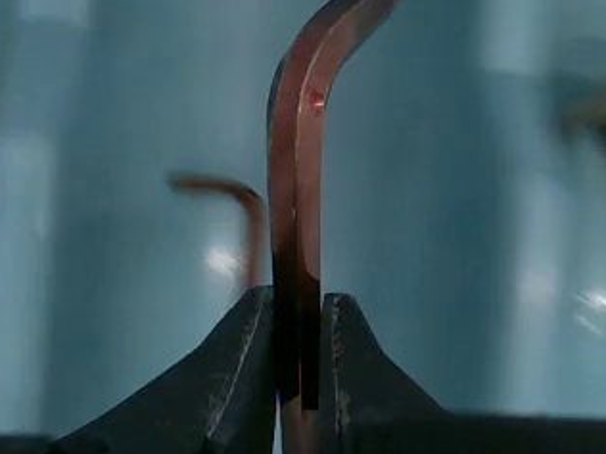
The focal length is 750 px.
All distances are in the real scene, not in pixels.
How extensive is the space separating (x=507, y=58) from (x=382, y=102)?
0.138 ft

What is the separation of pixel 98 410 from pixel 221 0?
0.126 metres

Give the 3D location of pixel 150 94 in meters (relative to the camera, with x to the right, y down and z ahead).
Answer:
(-0.044, -0.038, 0.216)

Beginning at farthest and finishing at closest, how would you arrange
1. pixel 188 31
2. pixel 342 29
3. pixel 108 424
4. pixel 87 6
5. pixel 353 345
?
pixel 188 31 > pixel 87 6 > pixel 342 29 > pixel 353 345 > pixel 108 424

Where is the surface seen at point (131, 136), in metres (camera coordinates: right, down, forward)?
(-0.049, -0.026, 0.216)

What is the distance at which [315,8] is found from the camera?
22.6 centimetres

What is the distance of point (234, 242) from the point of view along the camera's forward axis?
0.229 meters

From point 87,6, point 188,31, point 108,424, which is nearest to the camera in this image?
point 108,424

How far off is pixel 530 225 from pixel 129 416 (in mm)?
132

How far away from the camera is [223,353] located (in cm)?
10.8

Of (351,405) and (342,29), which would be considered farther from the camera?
(342,29)

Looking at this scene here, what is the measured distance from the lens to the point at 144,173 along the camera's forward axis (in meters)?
0.219

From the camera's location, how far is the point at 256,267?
23.2cm

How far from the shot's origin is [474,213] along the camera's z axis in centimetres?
20.9

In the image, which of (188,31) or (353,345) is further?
(188,31)

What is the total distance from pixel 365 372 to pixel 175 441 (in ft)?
0.103

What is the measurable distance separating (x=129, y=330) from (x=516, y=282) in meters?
0.112

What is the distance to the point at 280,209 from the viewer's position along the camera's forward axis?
0.423 ft

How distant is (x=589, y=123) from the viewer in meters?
0.232

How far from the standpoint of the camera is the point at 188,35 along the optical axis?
21.8 cm

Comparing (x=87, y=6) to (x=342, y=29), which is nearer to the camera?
(x=342, y=29)

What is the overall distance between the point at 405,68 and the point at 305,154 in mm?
106

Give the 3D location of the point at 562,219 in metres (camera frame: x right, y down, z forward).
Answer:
(0.068, -0.002, 0.194)
